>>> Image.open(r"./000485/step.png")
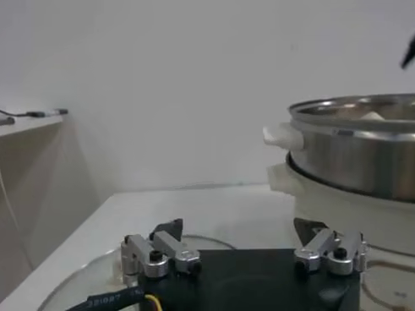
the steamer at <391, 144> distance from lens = 23.3 cm.
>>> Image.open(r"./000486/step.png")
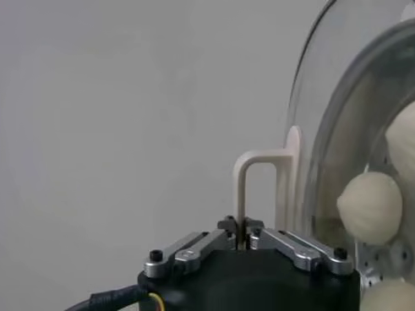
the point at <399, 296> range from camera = 21.3 cm.
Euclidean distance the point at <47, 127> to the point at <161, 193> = 24.5 cm.
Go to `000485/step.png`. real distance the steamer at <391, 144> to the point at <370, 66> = 46.3 cm.
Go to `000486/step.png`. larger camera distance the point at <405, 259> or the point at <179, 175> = The point at <179, 175>.
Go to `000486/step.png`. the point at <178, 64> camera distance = 51.4 cm.
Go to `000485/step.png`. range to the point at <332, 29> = 58.8 cm.
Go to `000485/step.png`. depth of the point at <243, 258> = 16.4 cm.
